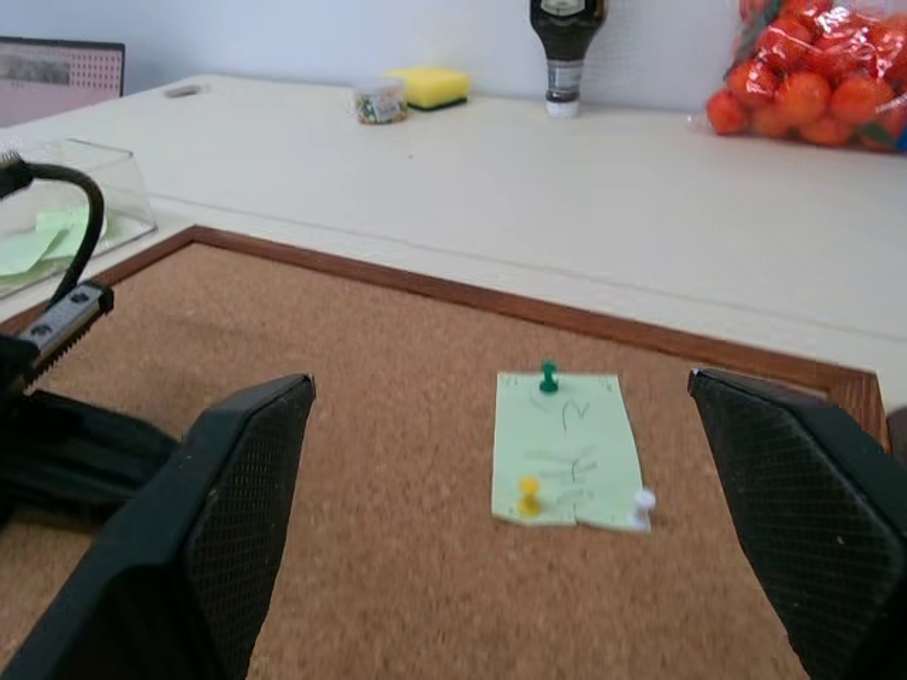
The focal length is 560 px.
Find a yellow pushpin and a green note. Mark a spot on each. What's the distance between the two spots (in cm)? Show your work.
Yellow pushpin: pixel (530, 509), depth ≈ 18.3 cm
Green note: pixel (564, 438), depth ≈ 20.7 cm
Gap across the image ≈ 2.5 cm
Depth gap = 20.7 - 18.3 = 2.4 cm
Total distance = sqrt(gap across the image^2 + depth gap^2) = sqrt(2.5^2 + 2.4^2) = 3.5 cm
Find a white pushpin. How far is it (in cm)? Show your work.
Pixel: (644, 499)
Opposite edges: (638, 530), (647, 489)
Apparent size = sqrt((647 - 638)^2 + (530 - 489)^2) = 42 px
Real size ≈ 1.4 cm
Distance from the camera = focal length * real size / apparent size = 560 * 1.4 / 42 = 18.7 cm
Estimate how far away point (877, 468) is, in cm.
6.5
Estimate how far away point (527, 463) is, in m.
0.20
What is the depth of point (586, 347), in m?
0.25
